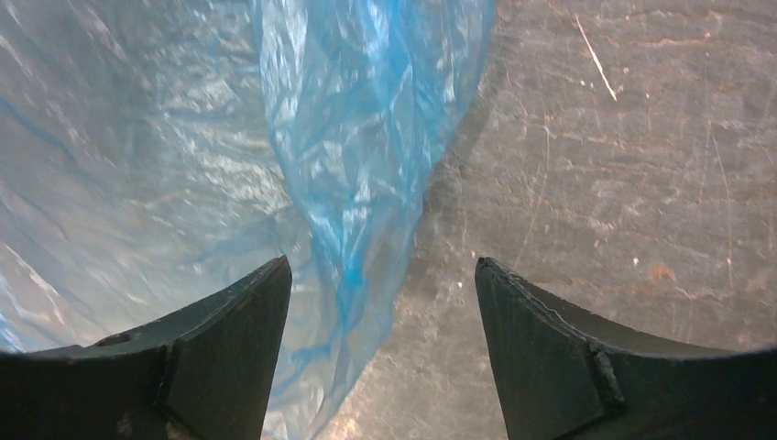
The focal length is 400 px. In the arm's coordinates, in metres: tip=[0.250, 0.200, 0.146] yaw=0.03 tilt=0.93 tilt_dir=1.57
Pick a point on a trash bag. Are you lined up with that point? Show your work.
Trash bag: pixel (227, 128)
Spot straight below the gripper: (377, 252)
Error right in the image ≈ -0.106 m
Error up in the image ≈ 0.088 m
Image right, in the arm's axes = (cos(yaw), sin(yaw)) = (cos(0.03), sin(0.03)) = (1.000, 0.030)
Image up, in the arm's axes = (-sin(yaw), cos(yaw)) = (-0.030, 1.000)
Move = error right * image right + error up * image up = -0.106 * (1.000, 0.030) + 0.088 * (-0.030, 1.000) = (-0.109, 0.085) m
Target = tip + move = (0.250, 0.200) + (-0.109, 0.085) = (0.141, 0.285) m
Length of the move = sqrt((-0.109)^2 + 0.085^2) = 0.138 m
Lined up (within 0.02 m)? 0.138 >= 0.02, so no
